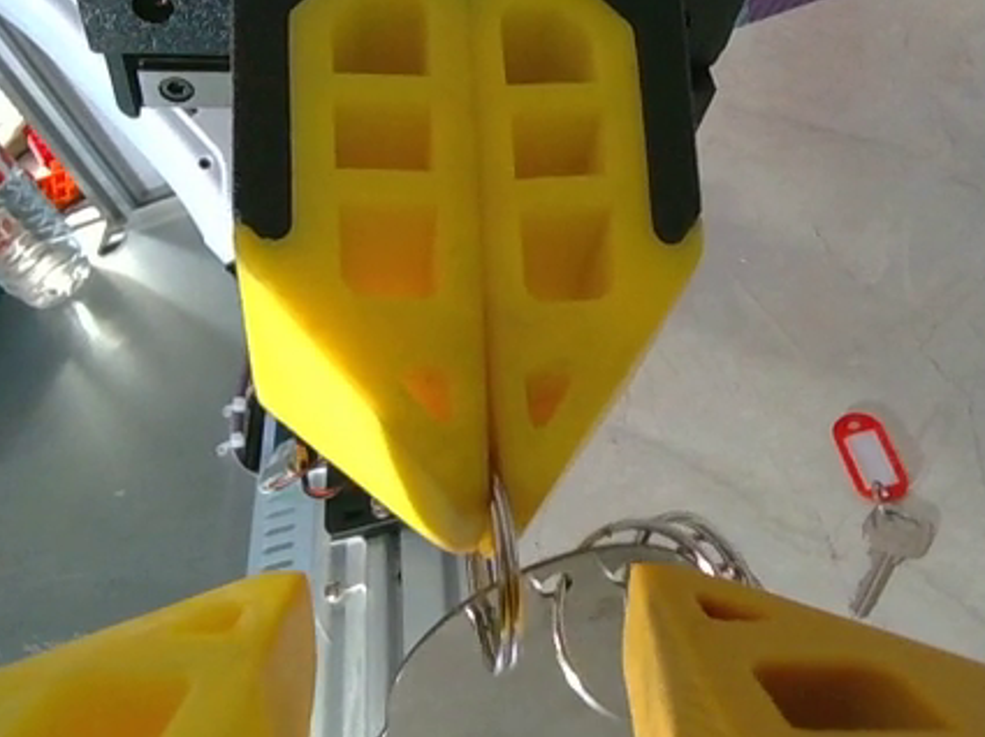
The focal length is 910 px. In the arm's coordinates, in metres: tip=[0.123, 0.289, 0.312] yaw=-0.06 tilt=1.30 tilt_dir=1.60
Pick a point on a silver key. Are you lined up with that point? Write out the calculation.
Silver key: pixel (888, 536)
Going straight down, the gripper lands: below the picture
Offset right in the picture ≈ 0.096 m
Offset up in the picture ≈ 0.166 m
Picture right, in the arm's axes = (cos(yaw), sin(yaw)) = (cos(-0.06), sin(-0.06)) = (0.998, -0.060)
Picture up, in the arm's axes = (-sin(yaw), cos(yaw)) = (0.060, 0.998)
Move = offset right × picture right + offset up × picture up = 0.096 × (0.998, -0.060) + 0.166 × (0.060, 0.998) = (0.106, 0.160) m
New position = tip + move = (0.123, 0.289) + (0.106, 0.160) = (0.229, 0.449) m
Distance to move = √(0.106² + 0.160²) = 0.192 m
Lined up (within 0.02 m)? 0.192 ≥ 0.02, so no
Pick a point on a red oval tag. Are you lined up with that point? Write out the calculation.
Red oval tag: pixel (870, 455)
Going straight down, the gripper lands: below the picture
Offset right in the picture ≈ 0.102 m
Offset up in the picture ≈ 0.205 m
Picture right, in the arm's axes = (cos(yaw), sin(yaw)) = (cos(-0.06), sin(-0.06)) = (0.998, -0.060)
Picture up, in the arm's axes = (-sin(yaw), cos(yaw)) = (0.060, 0.998)
Move = offset right × picture right + offset up × picture up = 0.102 × (0.998, -0.060) + 0.205 × (0.060, 0.998) = (0.114, 0.198) m
New position = tip + move = (0.123, 0.289) + (0.114, 0.198) = (0.237, 0.487) m
Distance to move = √(0.114² + 0.198²) = 0.228 m
Lined up (within 0.02 m)? 0.228 ≥ 0.02, so no
